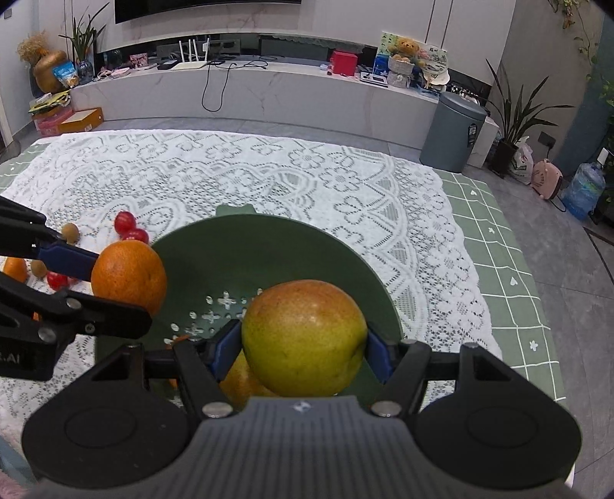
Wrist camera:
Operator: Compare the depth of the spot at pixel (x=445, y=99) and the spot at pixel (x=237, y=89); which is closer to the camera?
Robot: The spot at pixel (x=445, y=99).
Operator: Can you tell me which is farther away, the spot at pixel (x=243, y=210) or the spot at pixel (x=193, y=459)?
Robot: The spot at pixel (x=243, y=210).
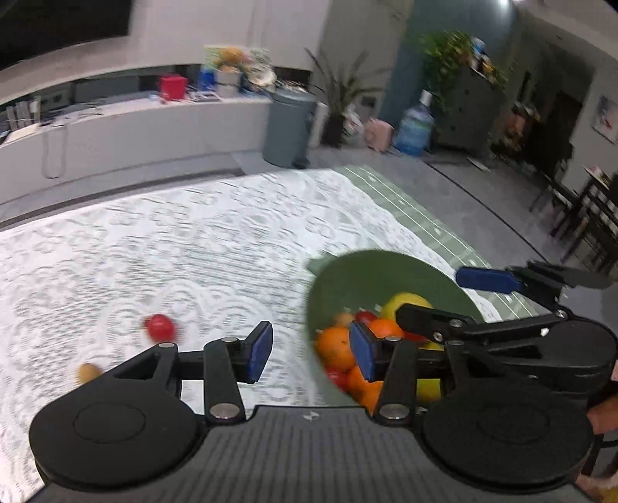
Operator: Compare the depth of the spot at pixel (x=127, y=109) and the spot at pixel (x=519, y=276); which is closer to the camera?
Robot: The spot at pixel (x=519, y=276).
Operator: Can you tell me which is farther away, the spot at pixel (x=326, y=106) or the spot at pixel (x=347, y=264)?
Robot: The spot at pixel (x=326, y=106).
